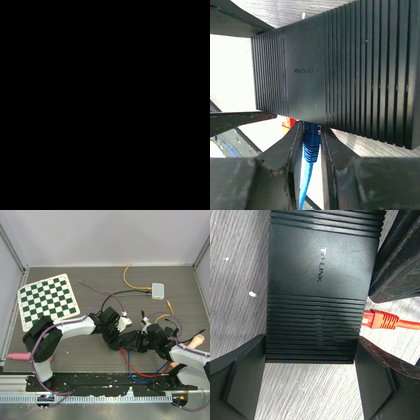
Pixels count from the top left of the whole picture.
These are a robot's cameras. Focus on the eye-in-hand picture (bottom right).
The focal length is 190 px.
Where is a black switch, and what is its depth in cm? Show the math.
Pixel: (314, 284)
Edge pixels: (267, 284), (369, 287)
Span in pixels = sqrt((369 - 267)**2 + (287 - 284)**2) = 102 px
Real span ~ 6.4 cm
Distance from the camera = focal length * real span / span in pixels = 190 * 6.4 / 102 = 11.9 cm
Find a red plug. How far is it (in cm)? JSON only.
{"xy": [380, 319], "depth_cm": 14.4}
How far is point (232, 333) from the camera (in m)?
0.146
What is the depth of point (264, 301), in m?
0.144
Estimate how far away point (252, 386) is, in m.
0.112
